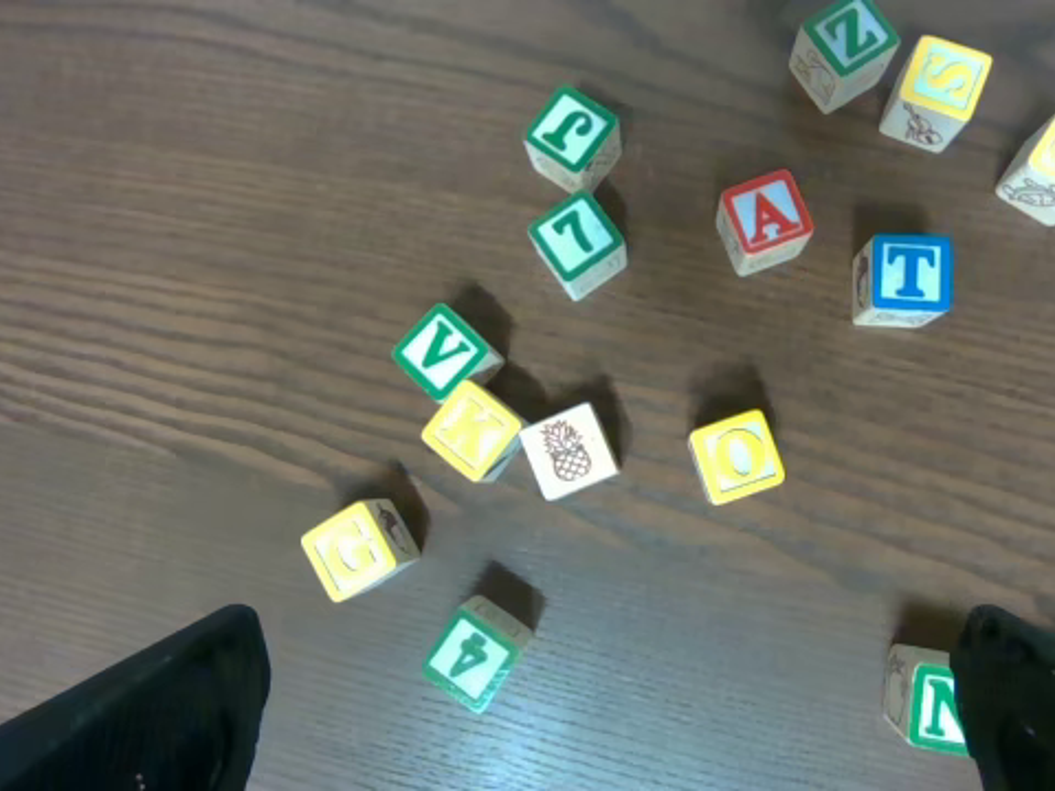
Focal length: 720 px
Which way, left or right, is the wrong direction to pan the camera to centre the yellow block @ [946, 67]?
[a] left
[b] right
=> [a] left
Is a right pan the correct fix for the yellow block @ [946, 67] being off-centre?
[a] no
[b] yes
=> [b] yes
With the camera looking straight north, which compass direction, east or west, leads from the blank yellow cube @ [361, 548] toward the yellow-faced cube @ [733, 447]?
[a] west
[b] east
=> [b] east
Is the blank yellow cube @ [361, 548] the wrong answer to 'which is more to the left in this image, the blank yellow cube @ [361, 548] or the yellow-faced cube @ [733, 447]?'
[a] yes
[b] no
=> [b] no
